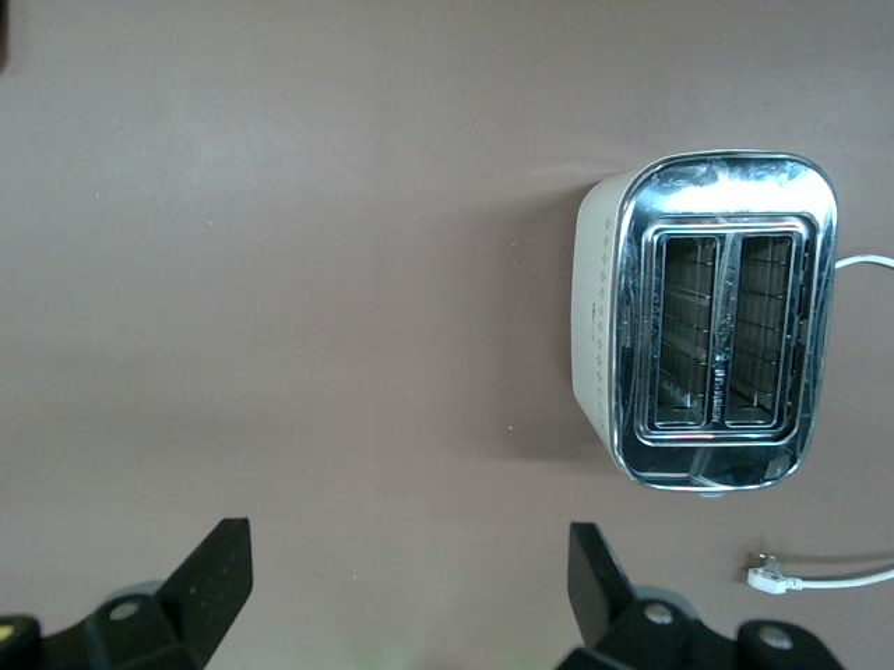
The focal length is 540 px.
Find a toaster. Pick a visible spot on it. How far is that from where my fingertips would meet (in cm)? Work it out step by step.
Where the fingertips would meet: at (415, 533), depth ≈ 16.4 cm
Toaster: at (703, 275), depth ≈ 39.3 cm
Ahead = object depth - fingertip depth = 39.3 - 16.4 = 22.9 cm
Right of the fingertips ≈ 19.5 cm
Down from the fingertips ≈ -10.5 cm
Distance = √(ahead² + right² + down²) = √(22.9² + 19.5² + (-10.5)²) = 31.9 cm
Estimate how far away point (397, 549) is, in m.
0.624
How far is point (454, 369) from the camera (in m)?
0.583
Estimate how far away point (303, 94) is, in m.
0.534
